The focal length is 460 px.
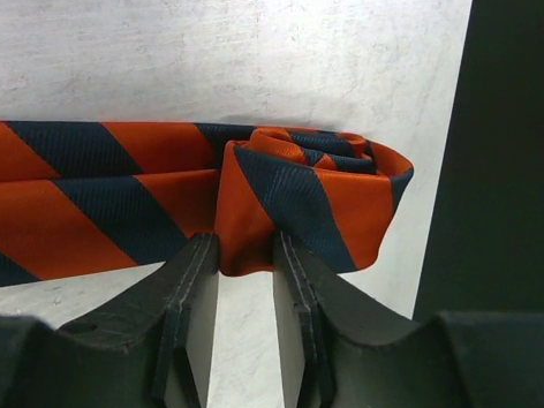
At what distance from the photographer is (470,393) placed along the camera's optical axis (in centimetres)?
3.1

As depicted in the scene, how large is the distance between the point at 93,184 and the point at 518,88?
194mm

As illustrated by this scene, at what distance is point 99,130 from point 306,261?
7.3 centimetres

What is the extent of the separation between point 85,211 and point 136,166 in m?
0.02

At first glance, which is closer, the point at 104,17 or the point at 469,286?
the point at 104,17

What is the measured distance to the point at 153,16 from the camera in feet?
0.43

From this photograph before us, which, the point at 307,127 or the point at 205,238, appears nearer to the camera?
the point at 205,238

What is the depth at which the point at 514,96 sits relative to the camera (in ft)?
0.72

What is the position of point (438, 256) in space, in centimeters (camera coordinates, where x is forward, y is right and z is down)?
(28.9, 10.3, 3.2)

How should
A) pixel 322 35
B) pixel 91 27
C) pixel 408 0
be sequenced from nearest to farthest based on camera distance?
1. pixel 91 27
2. pixel 322 35
3. pixel 408 0

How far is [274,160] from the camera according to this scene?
13.8 cm

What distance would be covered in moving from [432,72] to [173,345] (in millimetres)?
199

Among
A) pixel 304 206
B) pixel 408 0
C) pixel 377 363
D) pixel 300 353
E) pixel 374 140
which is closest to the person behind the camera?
pixel 377 363

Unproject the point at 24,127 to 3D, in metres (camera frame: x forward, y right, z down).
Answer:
(0.120, -0.068, -0.021)

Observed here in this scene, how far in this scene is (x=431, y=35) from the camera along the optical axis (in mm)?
212

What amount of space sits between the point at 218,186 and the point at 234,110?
29 mm

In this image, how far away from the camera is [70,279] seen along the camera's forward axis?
152mm

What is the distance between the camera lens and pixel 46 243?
13.1 centimetres

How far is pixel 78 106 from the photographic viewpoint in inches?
5.10

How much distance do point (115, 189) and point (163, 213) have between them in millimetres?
19

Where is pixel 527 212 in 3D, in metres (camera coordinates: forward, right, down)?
(0.232, 0.127, 0.004)

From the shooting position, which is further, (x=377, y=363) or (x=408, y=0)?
(x=408, y=0)

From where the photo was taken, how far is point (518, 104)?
0.716 feet
